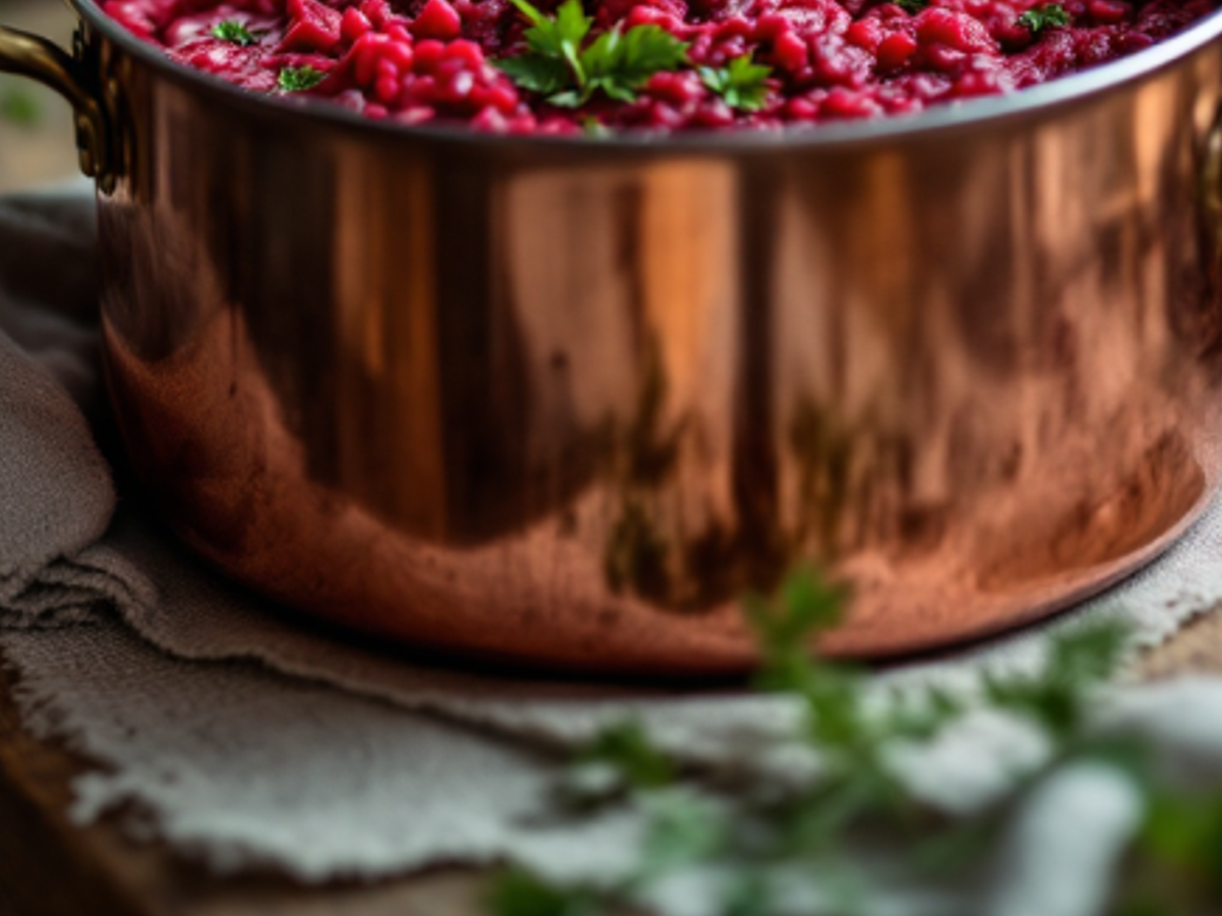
- How far does the camera sit from the copper pot at (x=686, y=276) (centimetres)? Format: JSON
- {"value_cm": 49.2}
- From this vantage point, how far off is the point at (x=1052, y=540) (centimetres)? Format: JSON
- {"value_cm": 52.2}
- is the linen cloth at (x=481, y=740) closer than 84 centimeters to the camera
Format: JSON
- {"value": true}
- If I'm looking through this camera, how far away is the chopped herb sprig at (x=588, y=60) (centimetres)? Format: JSON
- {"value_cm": 52.9}
- Please tell me the depth of the point at (x=886, y=563) as seen from the camera. Use centimetres. Format: JSON
- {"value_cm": 51.0}
